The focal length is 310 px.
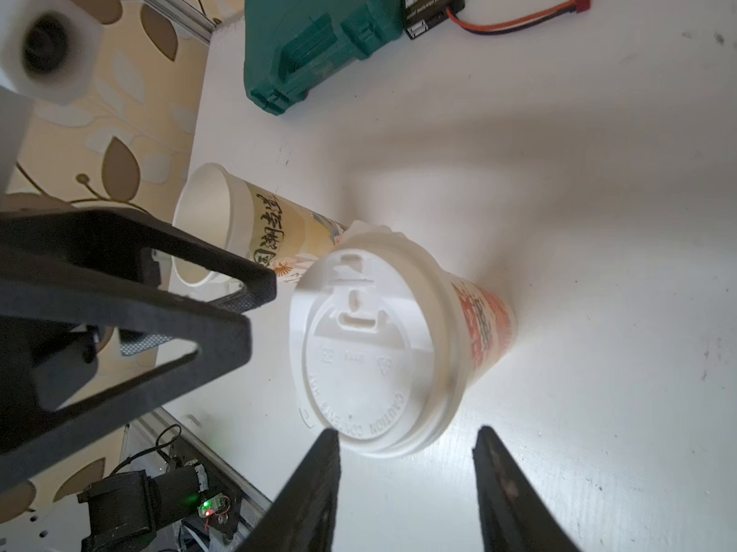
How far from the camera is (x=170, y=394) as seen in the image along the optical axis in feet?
0.40

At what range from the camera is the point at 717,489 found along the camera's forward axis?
0.18m

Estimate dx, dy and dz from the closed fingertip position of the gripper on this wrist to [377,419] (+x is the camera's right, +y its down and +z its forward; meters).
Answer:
(-0.007, 0.006, 0.032)

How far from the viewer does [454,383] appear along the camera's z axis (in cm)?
12.8

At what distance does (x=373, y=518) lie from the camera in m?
0.33

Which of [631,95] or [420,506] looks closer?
[631,95]

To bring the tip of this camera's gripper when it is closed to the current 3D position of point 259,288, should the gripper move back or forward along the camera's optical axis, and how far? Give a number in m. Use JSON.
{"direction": "forward", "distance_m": 0.088}

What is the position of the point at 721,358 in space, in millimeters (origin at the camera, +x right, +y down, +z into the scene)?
(230, 51, 179)

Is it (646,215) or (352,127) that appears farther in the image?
(352,127)

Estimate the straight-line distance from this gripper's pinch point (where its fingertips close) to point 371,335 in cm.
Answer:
4.9

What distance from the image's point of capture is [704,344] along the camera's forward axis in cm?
18.4

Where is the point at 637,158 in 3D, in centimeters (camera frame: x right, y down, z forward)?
(20.7, -8.4, 21.5)

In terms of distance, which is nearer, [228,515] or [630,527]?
[630,527]

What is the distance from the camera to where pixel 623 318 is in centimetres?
21.2

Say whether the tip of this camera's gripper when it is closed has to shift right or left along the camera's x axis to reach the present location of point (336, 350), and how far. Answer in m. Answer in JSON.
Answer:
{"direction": "left", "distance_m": 0.025}

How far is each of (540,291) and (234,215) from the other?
246mm

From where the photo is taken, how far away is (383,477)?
1.067 feet

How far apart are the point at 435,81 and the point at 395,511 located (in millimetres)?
425

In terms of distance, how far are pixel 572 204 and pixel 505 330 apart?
0.11m

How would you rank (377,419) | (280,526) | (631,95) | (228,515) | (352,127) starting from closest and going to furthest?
(280,526) < (377,419) < (631,95) < (352,127) < (228,515)

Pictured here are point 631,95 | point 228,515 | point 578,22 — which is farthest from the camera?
point 228,515

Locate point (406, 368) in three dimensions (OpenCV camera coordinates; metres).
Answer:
(0.016, 0.036, 0.127)

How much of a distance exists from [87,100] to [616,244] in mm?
843

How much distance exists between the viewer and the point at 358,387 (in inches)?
5.42

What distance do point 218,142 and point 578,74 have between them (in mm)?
597

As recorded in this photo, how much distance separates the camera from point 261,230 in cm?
24.4

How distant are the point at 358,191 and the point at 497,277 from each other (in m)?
0.20
